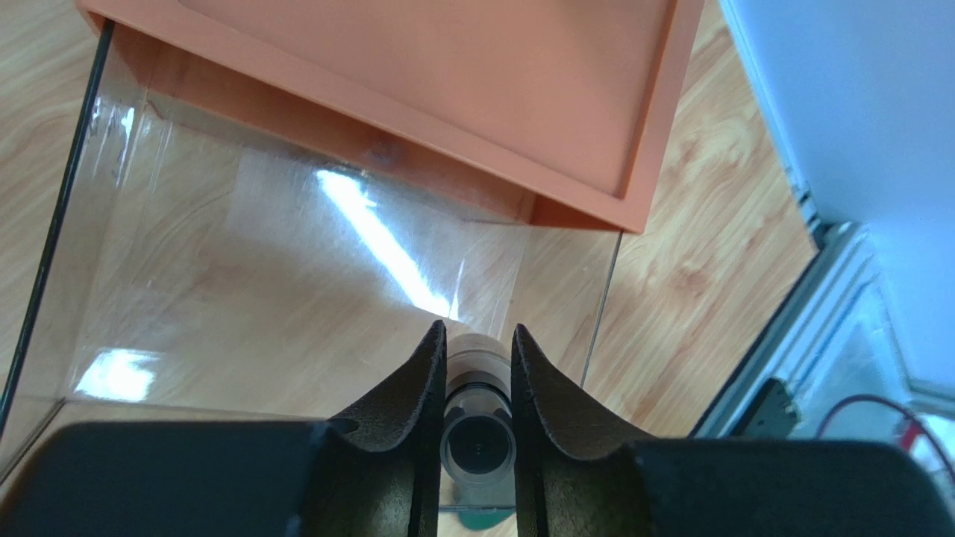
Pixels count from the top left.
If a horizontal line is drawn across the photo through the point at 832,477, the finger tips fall above it.
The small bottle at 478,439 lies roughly 4.8 cm from the fingertips.
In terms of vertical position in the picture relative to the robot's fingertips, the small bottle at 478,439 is further down.
